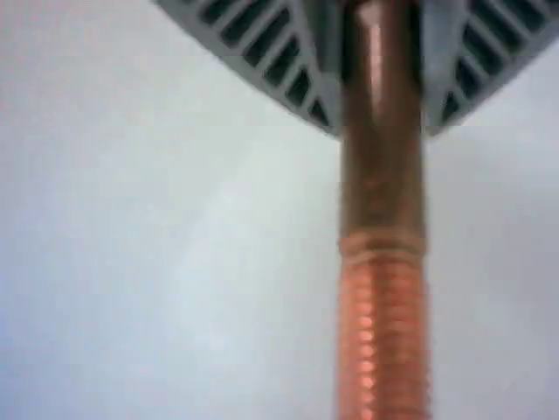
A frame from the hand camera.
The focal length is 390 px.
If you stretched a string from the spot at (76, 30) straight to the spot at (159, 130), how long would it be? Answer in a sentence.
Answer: They're about 0.038 m apart.
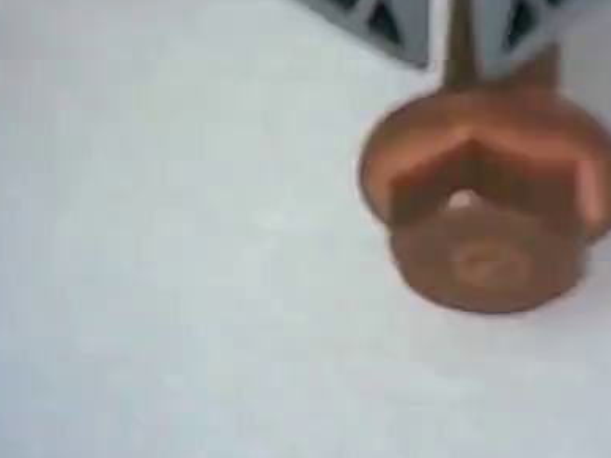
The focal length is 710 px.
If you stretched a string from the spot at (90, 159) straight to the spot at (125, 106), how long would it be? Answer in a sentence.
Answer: They're about 0.015 m apart.
